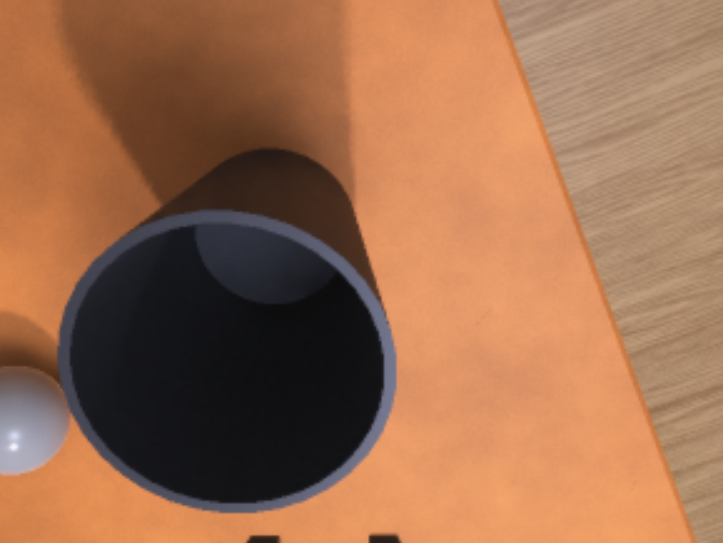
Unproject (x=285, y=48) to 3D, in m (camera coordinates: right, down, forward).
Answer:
(-0.024, -0.071, 0.308)

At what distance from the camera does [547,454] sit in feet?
1.188

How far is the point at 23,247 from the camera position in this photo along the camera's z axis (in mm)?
335

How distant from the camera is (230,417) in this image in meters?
0.279

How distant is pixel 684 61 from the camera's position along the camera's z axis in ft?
3.096

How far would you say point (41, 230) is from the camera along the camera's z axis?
33.3 centimetres

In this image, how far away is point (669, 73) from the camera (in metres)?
0.948

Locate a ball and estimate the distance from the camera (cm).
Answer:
(13,419), 32.1 cm

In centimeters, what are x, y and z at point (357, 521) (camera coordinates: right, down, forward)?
(-0.1, 9.8, 37.5)

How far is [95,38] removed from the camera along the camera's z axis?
1.011 feet

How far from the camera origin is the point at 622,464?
0.363 metres

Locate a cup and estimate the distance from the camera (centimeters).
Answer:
[233,342], 31.2 centimeters
